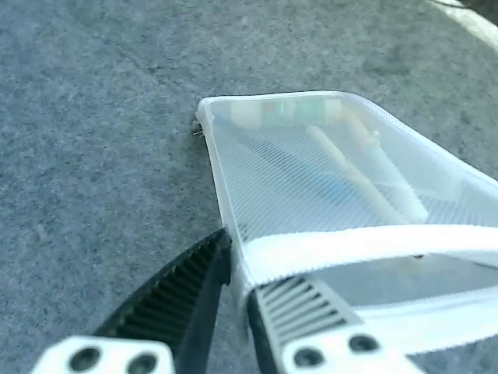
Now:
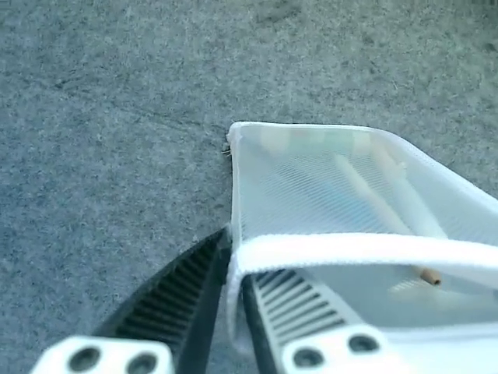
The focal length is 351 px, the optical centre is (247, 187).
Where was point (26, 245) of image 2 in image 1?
[66, 216]
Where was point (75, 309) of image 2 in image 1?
[95, 297]
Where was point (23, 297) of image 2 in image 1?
[47, 269]
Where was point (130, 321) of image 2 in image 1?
on the gripper
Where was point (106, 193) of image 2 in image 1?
[162, 189]
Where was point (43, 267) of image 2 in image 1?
[76, 244]
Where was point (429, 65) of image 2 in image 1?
out of view
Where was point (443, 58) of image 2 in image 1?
out of view
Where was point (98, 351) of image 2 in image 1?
on the gripper
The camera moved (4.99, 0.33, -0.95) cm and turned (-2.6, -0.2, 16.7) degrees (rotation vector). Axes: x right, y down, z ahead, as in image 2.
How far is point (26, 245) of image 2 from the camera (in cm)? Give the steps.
In image 1: (66, 216)
Lens distortion: small
With the camera's turn undone = (66, 216) rotated by (2.6, 0.2, -16.7) degrees = (82, 250)
Disparity in x = 82 - 26 = 56 px
Pixels from centre = 82 - 247 = -165 px
Depth = (focal length · move right - pixels from centre · move ahead) / disparity = (351 · 4.99 - (-165) · (-0.95)) / 56 = (1751.49 - 156.75) / 56 = 1594.74 / 56 = 28.5 cm
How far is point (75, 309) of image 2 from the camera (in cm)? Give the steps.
In image 1: (95, 297)
Lens distortion: small
With the camera's turn undone = (95, 297) rotated by (2.6, 0.2, -16.7) degrees = (134, 318)
Disparity in x = 134 - 75 = 59 px
Pixels from centre = 134 - 247 = -113 px
Depth = (focal length · move right - pixels from centre · move ahead) / disparity = (351 · 4.99 - (-113) · (-0.95)) / 59 = (1751.49 - 107.35) / 59 = 1644.14 / 59 = 27.9 cm
